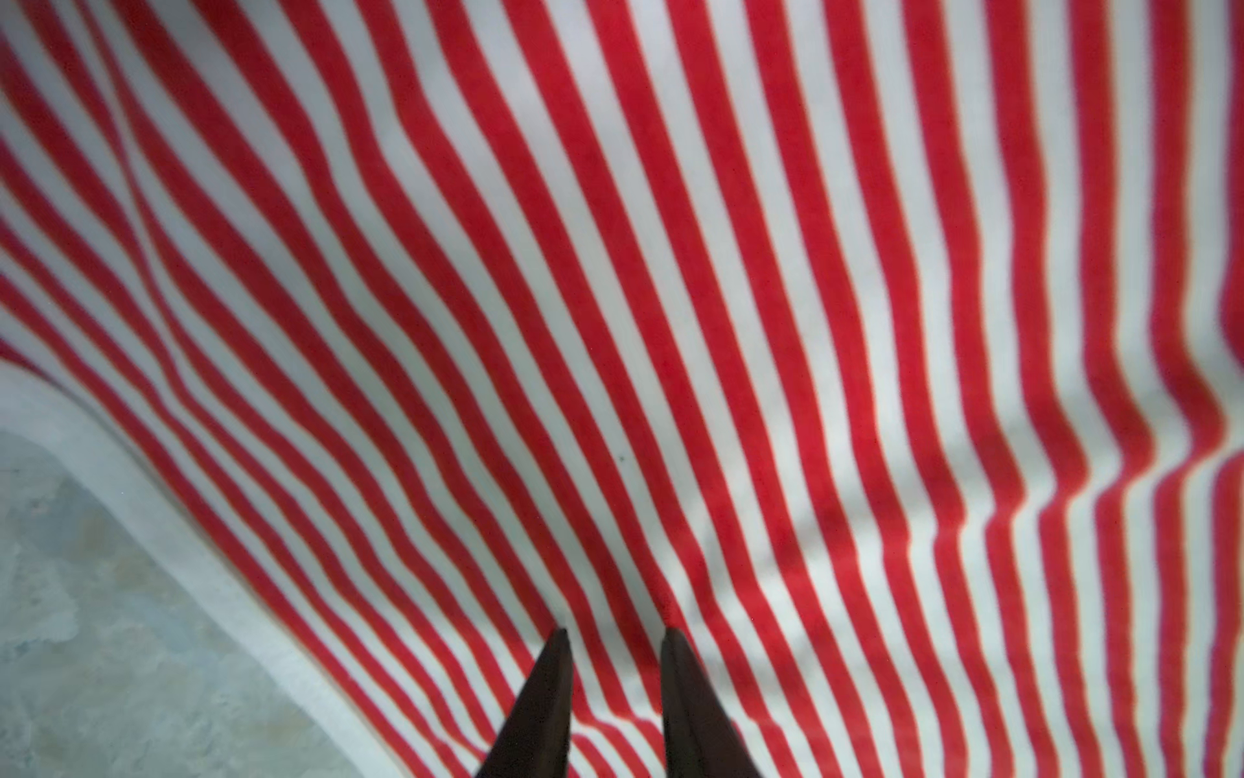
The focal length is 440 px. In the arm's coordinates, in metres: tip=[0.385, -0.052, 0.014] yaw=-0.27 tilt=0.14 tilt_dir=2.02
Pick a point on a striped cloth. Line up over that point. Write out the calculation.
Striped cloth: pixel (732, 319)
Spot straight below the gripper: (611, 633)
Offset right in the picture ≈ 0.021 m
Offset up in the picture ≈ 0.066 m
Picture right, in the arm's axes = (cos(yaw), sin(yaw)) = (cos(-0.27), sin(-0.27)) = (0.964, -0.267)
Picture up, in the arm's axes = (-sin(yaw), cos(yaw)) = (0.267, 0.964)
Move = offset right × picture right + offset up × picture up = 0.021 × (0.964, -0.267) + 0.066 × (0.267, 0.964) = (0.038, 0.058) m
Goal = tip + move = (0.385, -0.052) + (0.038, 0.058) = (0.423, 0.006) m
Length of the move = √(0.038² + 0.058²) = 0.069 m
Lined up before the move (within 0.02 m)? 0.069 ≥ 0.02, so no
